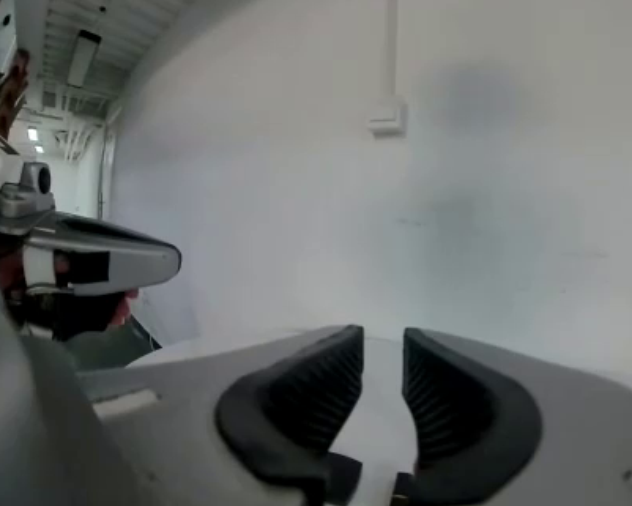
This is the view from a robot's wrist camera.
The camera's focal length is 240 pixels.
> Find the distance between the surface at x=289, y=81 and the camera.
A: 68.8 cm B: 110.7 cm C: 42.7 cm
A
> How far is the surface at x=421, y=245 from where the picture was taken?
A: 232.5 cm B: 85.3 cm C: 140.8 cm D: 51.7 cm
D
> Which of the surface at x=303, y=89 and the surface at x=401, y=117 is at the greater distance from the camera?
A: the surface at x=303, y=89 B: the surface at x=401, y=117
A
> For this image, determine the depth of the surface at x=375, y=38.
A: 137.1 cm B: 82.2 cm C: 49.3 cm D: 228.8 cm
C
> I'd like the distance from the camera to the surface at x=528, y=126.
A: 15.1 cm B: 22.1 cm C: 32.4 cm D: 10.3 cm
C
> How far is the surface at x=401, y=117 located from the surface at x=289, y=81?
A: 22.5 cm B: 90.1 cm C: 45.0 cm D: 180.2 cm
C
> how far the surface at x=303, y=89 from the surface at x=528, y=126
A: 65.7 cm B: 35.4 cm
A
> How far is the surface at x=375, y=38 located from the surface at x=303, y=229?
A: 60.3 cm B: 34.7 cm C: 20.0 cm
A
